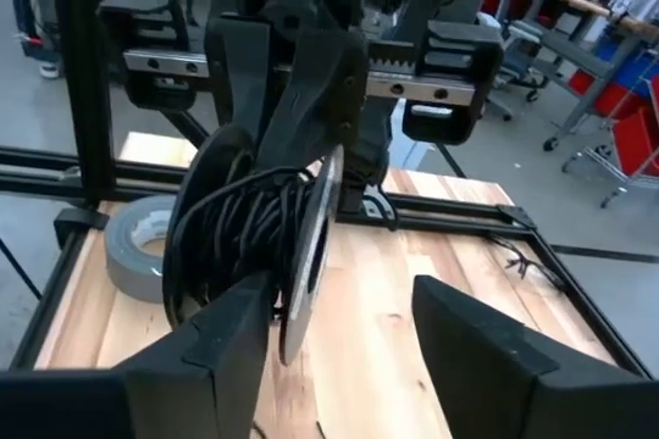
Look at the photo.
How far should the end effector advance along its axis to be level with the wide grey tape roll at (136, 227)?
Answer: Estimated 0.342 metres.
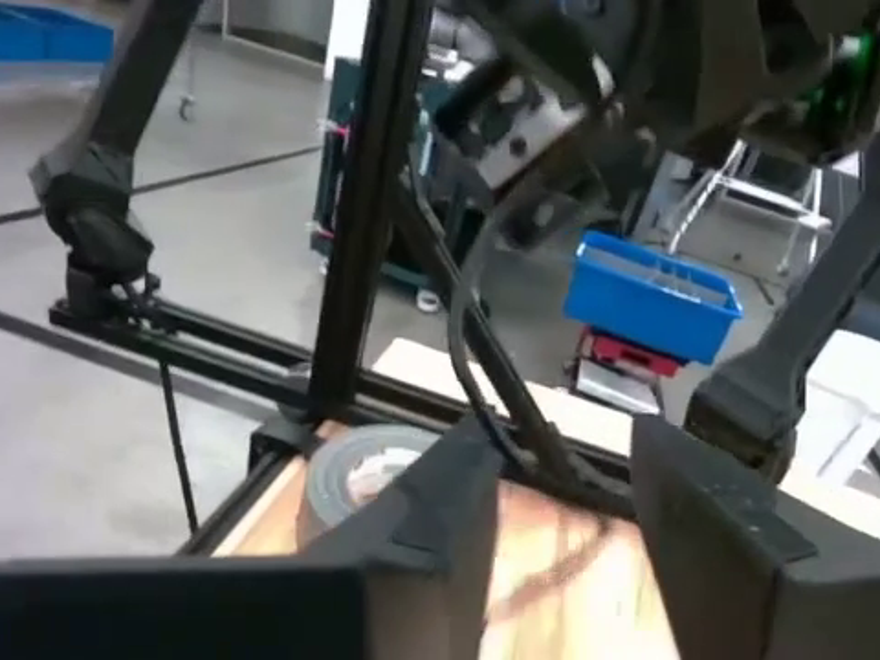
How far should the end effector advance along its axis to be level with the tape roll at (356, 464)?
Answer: Estimated 0.284 metres.
